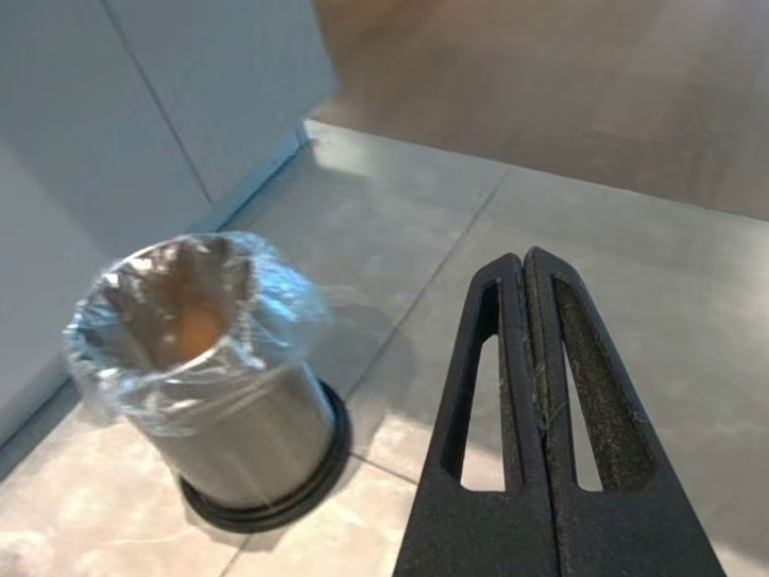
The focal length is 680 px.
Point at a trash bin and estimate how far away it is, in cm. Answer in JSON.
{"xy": [194, 324], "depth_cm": 77.3}
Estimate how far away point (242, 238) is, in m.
0.72
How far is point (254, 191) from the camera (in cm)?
121.7
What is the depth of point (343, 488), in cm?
84.2
